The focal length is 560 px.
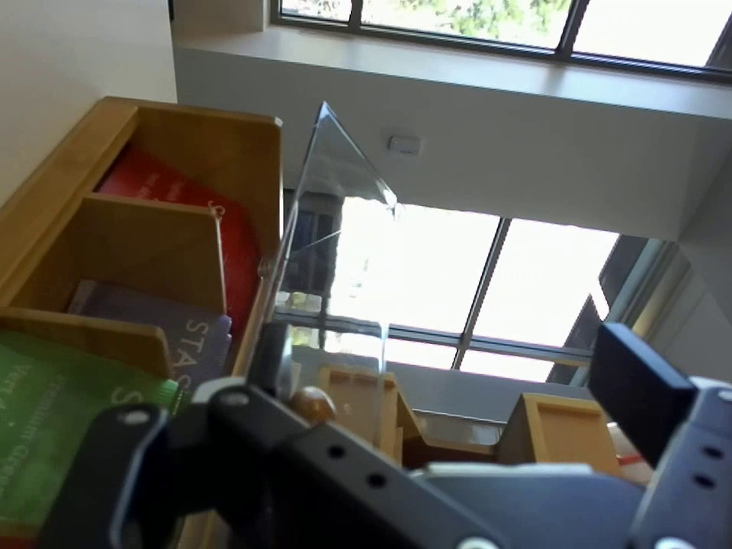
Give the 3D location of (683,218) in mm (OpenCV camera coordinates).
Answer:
(1278, -226, 2340)

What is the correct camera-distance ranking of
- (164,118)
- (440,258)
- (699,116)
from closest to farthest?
(164,118), (699,116), (440,258)

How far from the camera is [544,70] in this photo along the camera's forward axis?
87.94 inches

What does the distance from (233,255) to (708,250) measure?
233.2 cm

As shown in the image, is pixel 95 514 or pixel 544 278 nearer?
pixel 95 514

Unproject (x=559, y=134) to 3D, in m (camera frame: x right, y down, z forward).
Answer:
(0.725, -0.527, 2.157)

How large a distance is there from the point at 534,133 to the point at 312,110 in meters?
0.854

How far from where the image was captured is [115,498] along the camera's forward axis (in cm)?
8.4

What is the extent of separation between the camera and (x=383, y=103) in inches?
83.69

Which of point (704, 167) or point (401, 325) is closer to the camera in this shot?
point (704, 167)

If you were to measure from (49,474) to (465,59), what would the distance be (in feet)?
7.590

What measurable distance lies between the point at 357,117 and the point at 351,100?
0.074 metres

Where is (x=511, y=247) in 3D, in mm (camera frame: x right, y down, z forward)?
(736, -138, 2901)

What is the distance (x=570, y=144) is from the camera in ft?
7.156

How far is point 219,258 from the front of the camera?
25.2 centimetres

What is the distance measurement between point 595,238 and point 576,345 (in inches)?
30.53

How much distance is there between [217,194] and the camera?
31.4cm

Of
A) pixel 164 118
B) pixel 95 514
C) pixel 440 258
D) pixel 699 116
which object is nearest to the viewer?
pixel 95 514

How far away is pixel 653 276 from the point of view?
2837 millimetres

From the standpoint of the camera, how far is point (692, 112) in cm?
206.9

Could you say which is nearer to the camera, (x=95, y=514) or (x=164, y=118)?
(x=95, y=514)

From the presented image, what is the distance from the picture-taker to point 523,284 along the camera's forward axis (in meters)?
3.059

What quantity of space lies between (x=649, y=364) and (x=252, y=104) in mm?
2212
